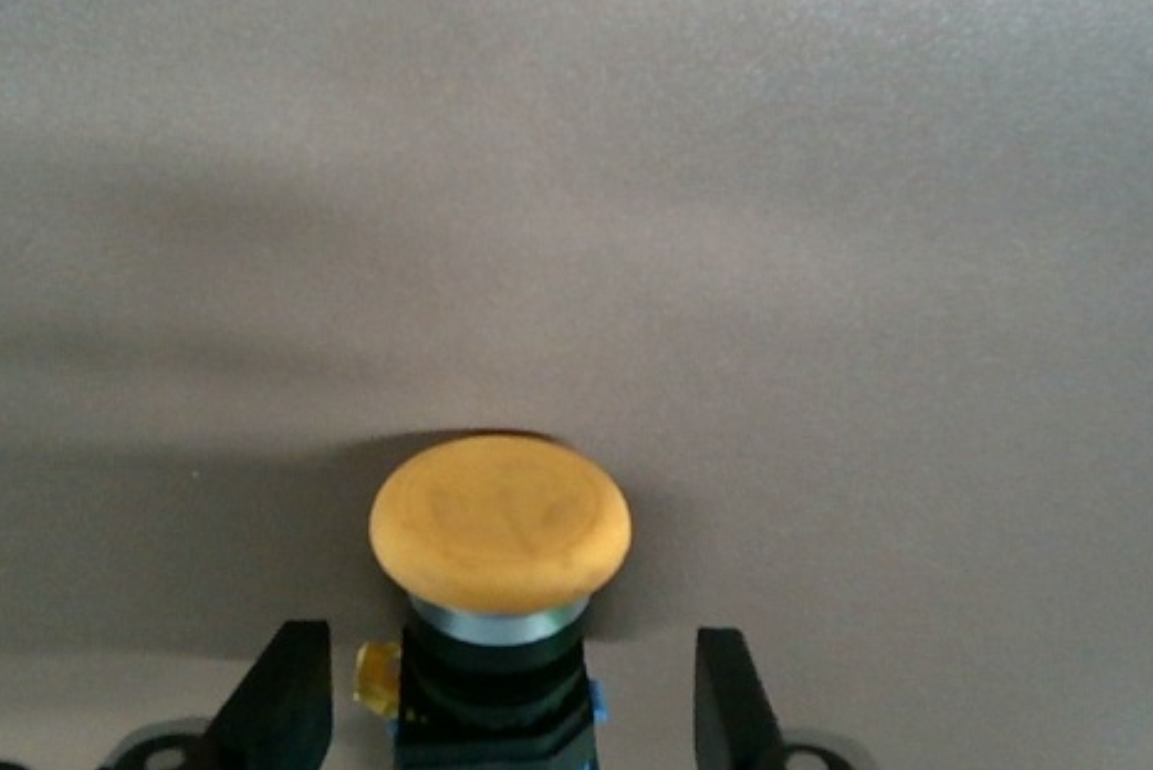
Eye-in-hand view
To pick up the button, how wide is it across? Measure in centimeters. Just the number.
3.8
